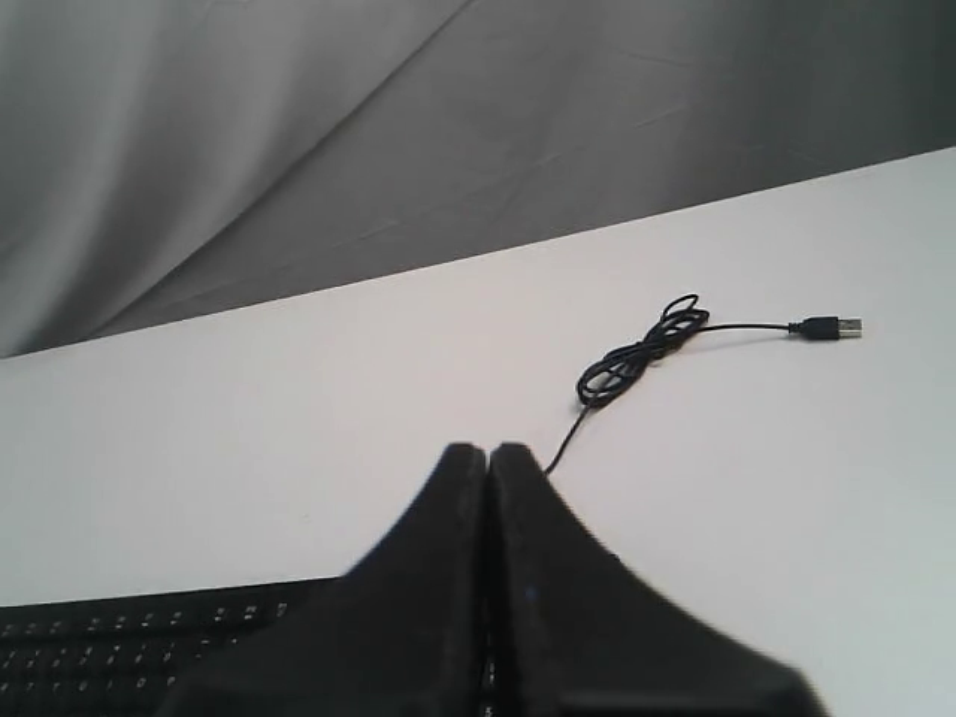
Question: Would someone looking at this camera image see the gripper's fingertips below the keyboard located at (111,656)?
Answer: No.

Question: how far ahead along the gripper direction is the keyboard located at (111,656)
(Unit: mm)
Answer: Around 210 mm forward.

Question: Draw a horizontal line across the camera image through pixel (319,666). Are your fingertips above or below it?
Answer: In the camera image, the fingertips are above pixel (319,666).

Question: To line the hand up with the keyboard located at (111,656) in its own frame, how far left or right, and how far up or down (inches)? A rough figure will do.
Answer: It's 8 in left and 9 in down.

